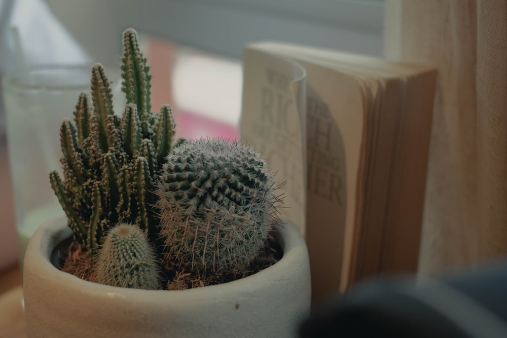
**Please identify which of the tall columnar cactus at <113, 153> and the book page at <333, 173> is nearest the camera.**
tall columnar cactus

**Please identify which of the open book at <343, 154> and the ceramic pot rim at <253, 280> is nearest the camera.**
ceramic pot rim

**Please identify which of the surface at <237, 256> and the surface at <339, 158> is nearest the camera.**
surface at <237, 256>

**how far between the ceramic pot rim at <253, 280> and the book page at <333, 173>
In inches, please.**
5.8

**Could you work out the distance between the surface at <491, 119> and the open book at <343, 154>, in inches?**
4.0

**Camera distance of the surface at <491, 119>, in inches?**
19.3

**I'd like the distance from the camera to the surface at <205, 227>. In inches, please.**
17.3

